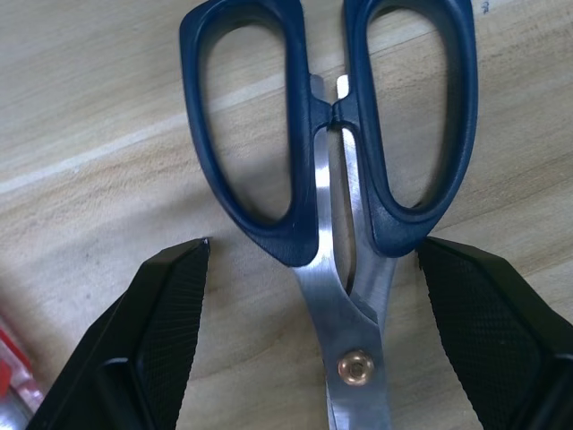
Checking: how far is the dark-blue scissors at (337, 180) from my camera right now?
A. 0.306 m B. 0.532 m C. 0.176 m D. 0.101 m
D
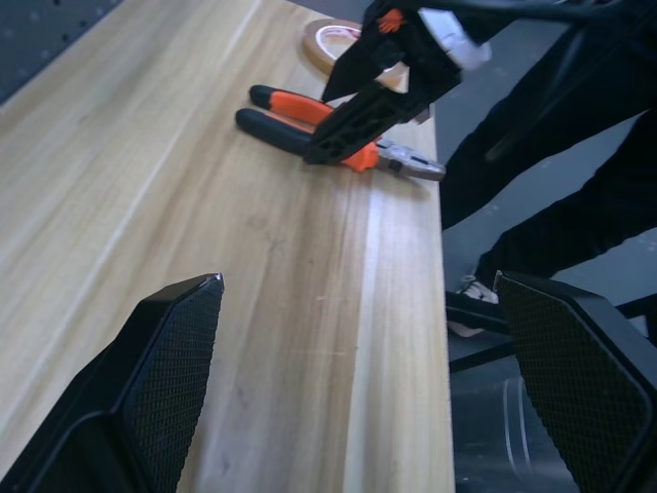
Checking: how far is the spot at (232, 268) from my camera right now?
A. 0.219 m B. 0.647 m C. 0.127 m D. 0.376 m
A
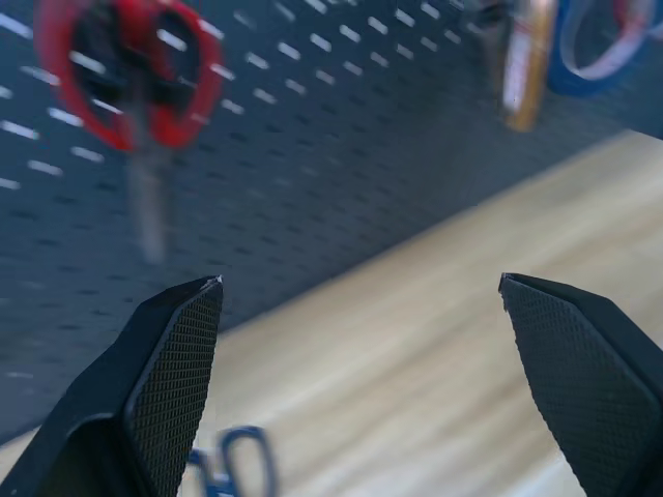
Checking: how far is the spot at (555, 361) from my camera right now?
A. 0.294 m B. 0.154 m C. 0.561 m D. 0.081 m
D
